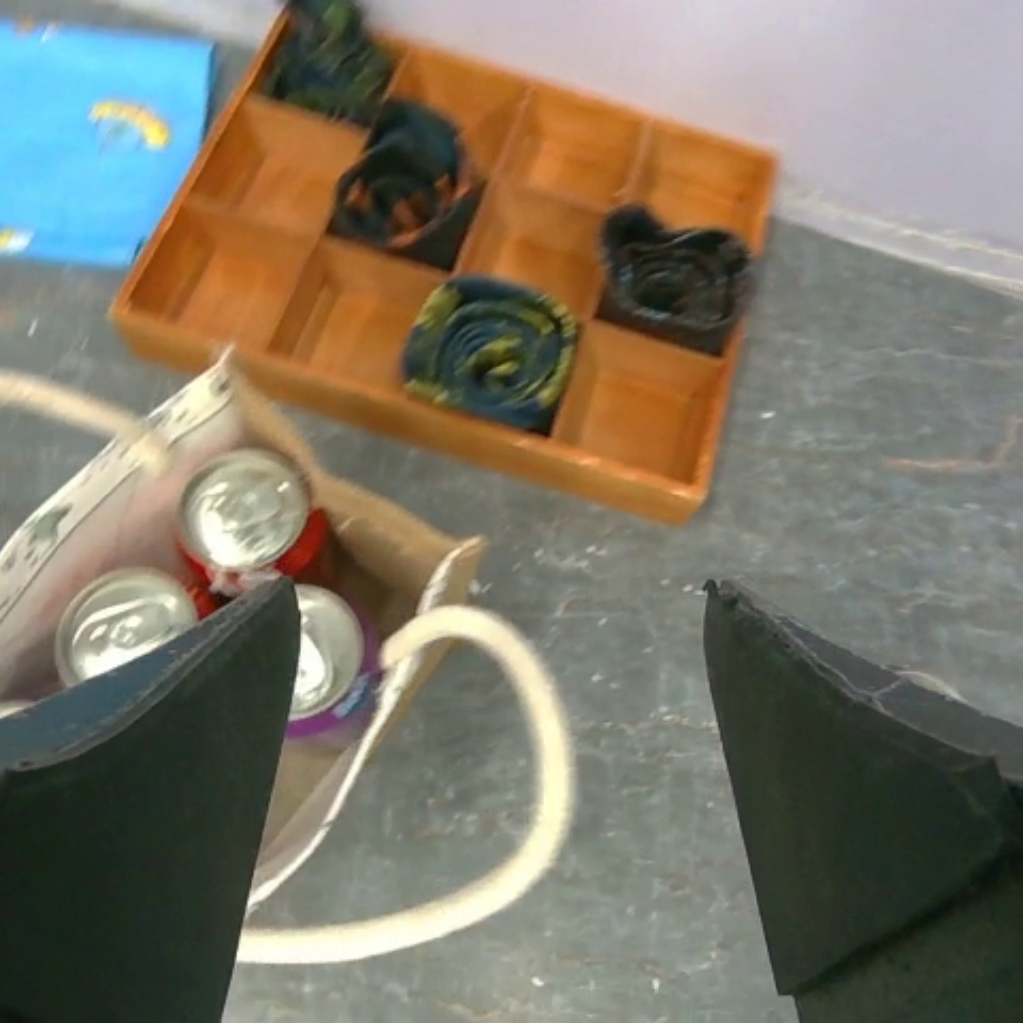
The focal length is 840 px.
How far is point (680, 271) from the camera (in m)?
0.512
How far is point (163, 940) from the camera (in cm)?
9.0
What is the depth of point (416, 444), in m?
0.494
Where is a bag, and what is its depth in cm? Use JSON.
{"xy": [109, 521], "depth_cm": 34.0}
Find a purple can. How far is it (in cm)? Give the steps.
Pixel: (335, 661)
Opposite edges: (331, 737), (341, 597)
Size in pixels = √((341 - 331)² + (737 - 597)²) = 140 px
Real size ≈ 5.8 cm
Distance = focal length × real size / size in pixels = 840 × 5.8 / 140 = 34.8 cm
